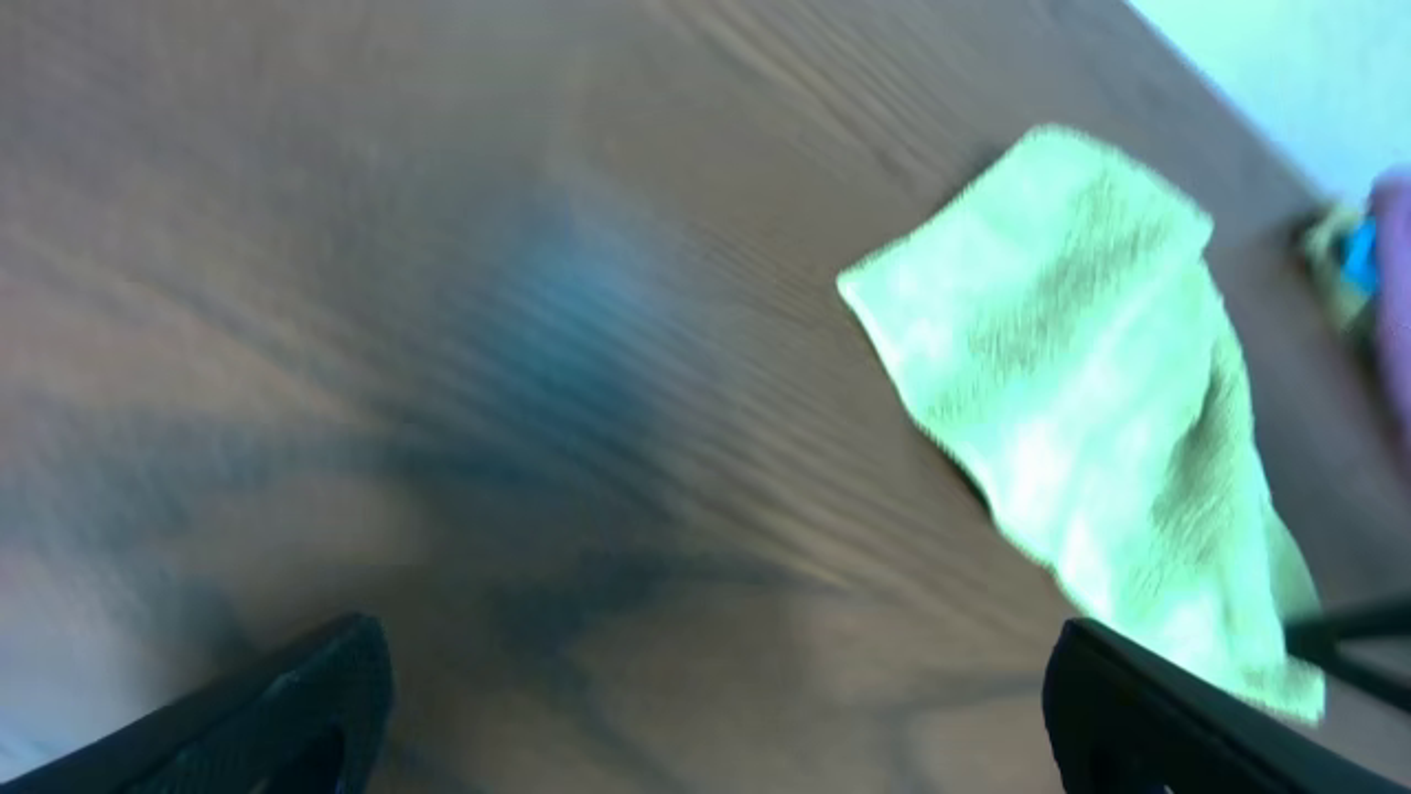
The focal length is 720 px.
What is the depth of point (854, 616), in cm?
21.7
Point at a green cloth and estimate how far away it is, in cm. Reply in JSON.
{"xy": [1041, 309], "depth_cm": 28.4}
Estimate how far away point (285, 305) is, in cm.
16.0
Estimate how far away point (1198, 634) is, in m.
0.271
